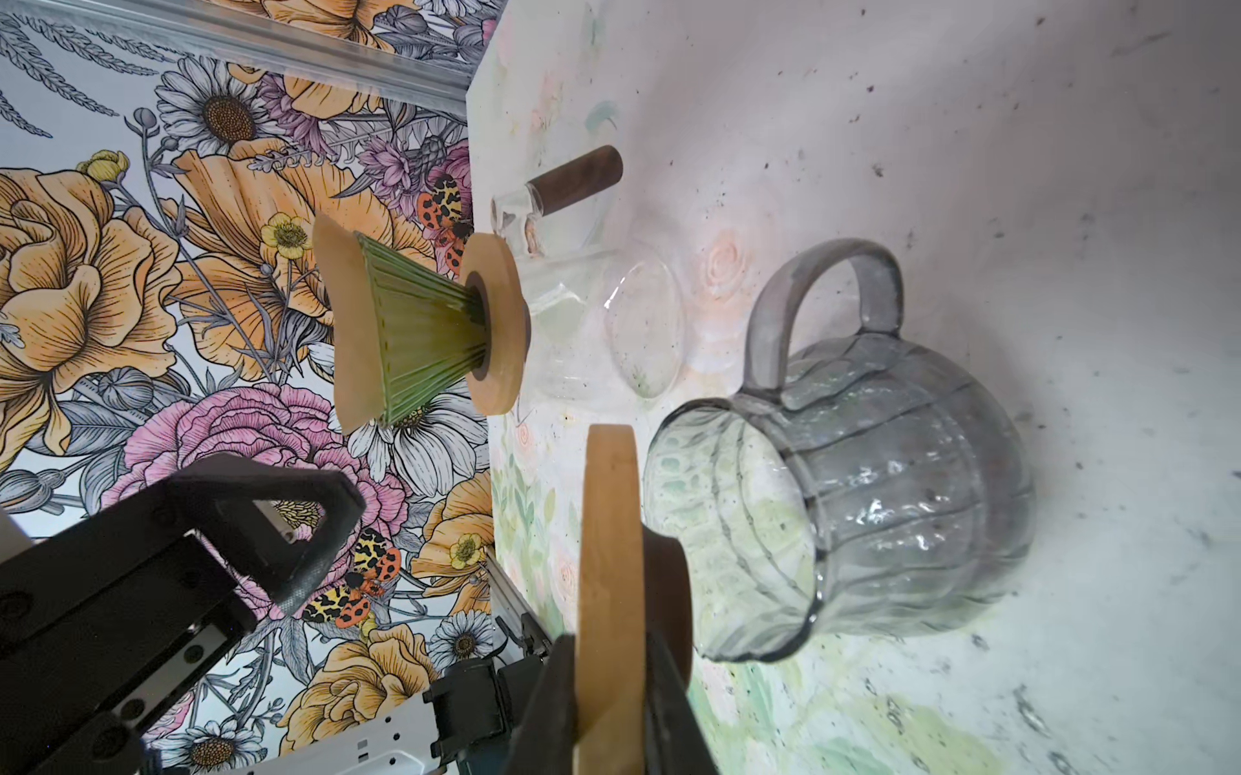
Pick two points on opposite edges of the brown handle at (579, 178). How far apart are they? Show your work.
Physical span ≈ 6.1 cm
Edge pixels: (534, 199), (621, 159)
Span in pixels = √((621 − 534)² + (199 − 159)²) = 96 px
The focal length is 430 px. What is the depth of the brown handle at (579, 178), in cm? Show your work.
Distance = focal length × physical span ÷ span in pixels = 430 × 6.1 ÷ 96 = 27.3 cm
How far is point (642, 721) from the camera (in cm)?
7.2
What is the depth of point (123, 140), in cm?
53.2
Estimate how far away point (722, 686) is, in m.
0.283
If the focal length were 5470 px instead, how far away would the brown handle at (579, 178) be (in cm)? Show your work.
Distance = focal length × physical span ÷ span in pixels = 5470 × 6.1 ÷ 96 = 347.6 cm
